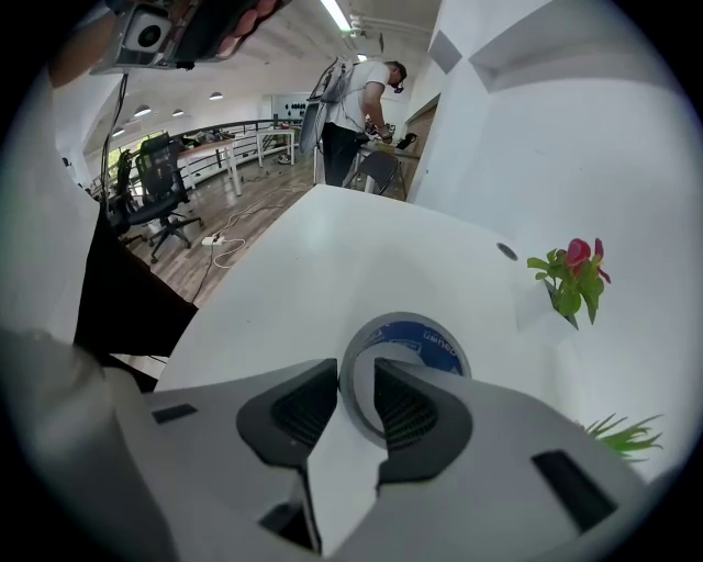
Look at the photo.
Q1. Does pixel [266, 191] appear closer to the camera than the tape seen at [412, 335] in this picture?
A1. no

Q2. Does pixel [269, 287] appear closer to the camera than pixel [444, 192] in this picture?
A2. yes

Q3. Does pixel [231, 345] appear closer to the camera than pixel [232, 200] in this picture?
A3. yes

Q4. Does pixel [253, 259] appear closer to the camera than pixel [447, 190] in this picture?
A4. yes

